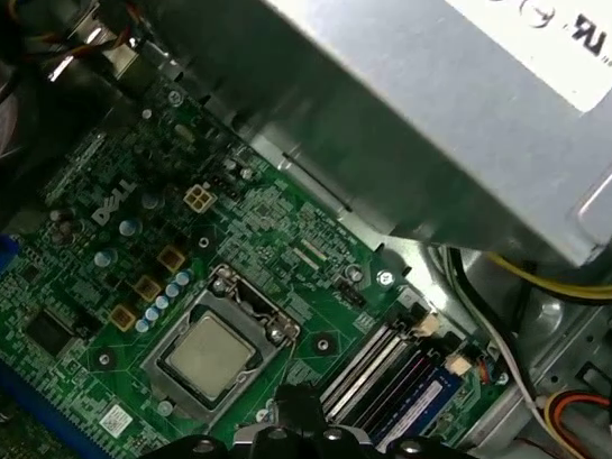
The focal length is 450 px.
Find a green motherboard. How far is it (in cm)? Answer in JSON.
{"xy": [183, 282], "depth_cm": 20.9}
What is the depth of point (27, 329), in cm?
21.7
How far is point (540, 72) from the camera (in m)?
0.071
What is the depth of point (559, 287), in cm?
16.4
